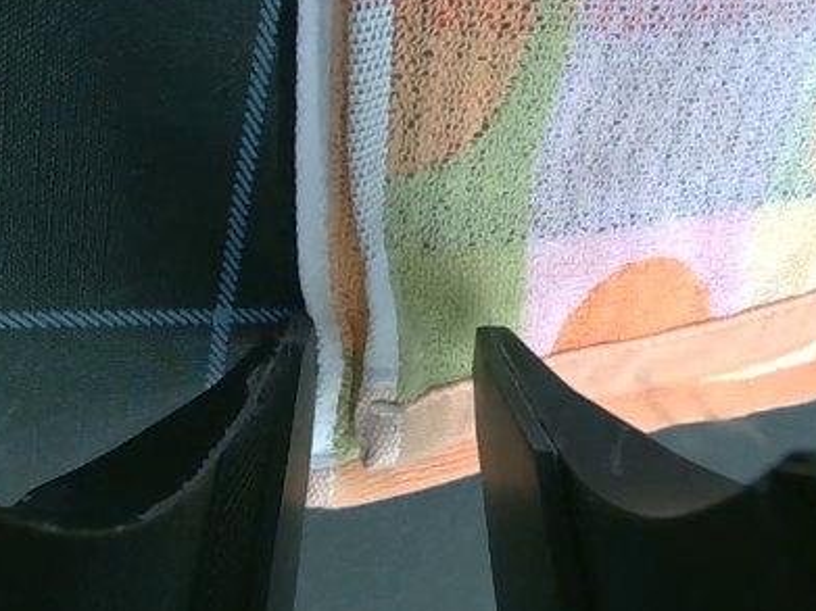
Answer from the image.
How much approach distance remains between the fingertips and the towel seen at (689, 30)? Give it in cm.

about 4.4 cm

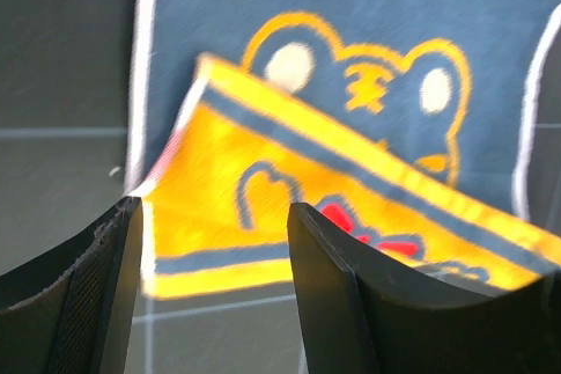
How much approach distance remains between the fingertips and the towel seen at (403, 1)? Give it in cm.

about 14.9 cm

